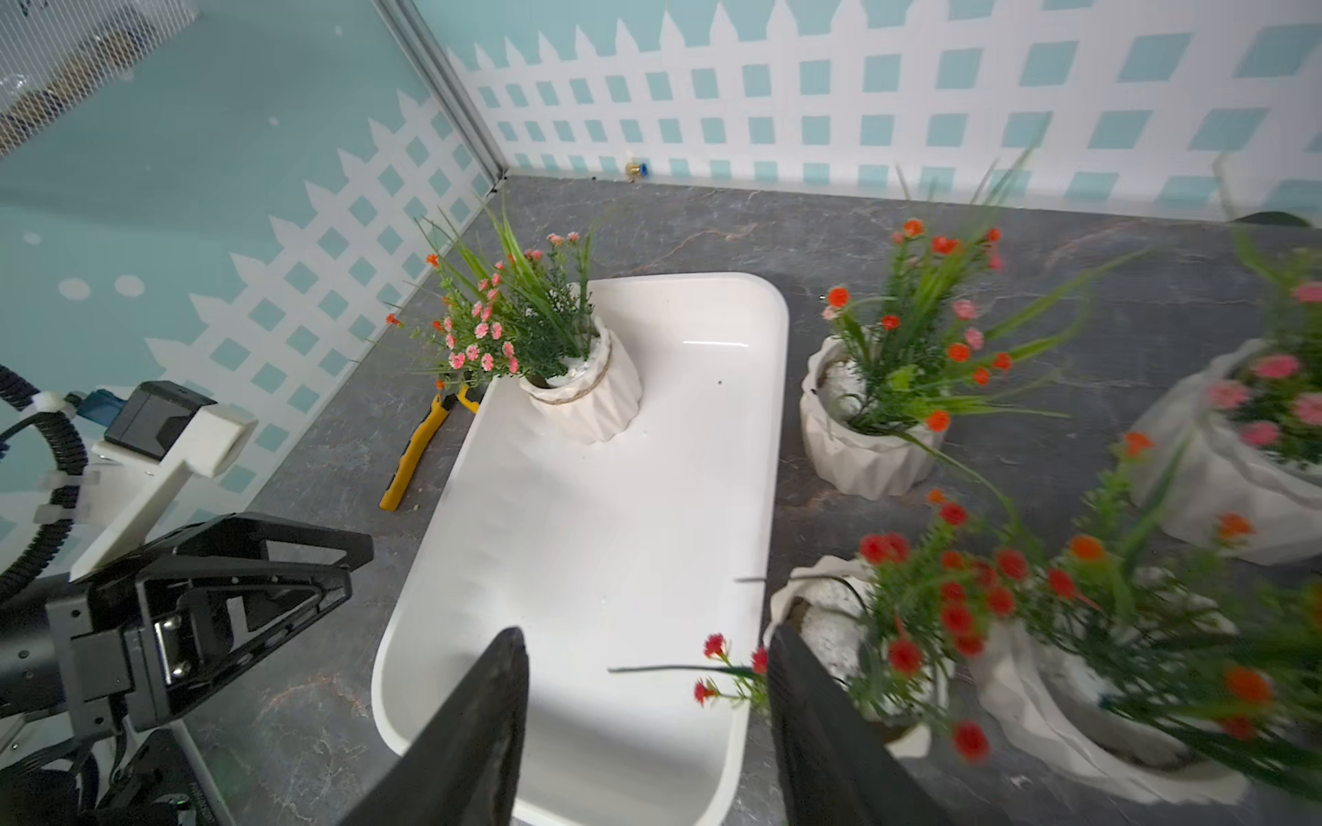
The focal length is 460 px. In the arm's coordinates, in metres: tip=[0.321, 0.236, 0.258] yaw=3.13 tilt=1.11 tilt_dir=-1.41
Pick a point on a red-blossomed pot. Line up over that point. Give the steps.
Red-blossomed pot: pixel (869, 466)
Where the gripper would land: (777, 727)
Gap right in the picture ≈ 0.081 m
Gap up in the picture ≈ 0.124 m
Picture right, in the arm's axes = (cos(yaw), sin(yaw)) = (cos(3.13), sin(3.13)) = (-1.000, 0.012)
Picture up, in the arm's axes = (-sin(yaw), cos(yaw)) = (-0.012, -1.000)
Move = gap right * picture right + gap up * picture up = 0.081 * (-1.000, 0.012) + 0.124 * (-0.012, -1.000) = (-0.082, -0.123) m
Target = tip + move = (0.321, 0.236) + (-0.082, -0.123) = (0.239, 0.113) m
Length of the move = sqrt((-0.082)^2 + (-0.123)^2) = 0.148 m
Lined up already (within 0.02 m)? 0.148 >= 0.02, so no
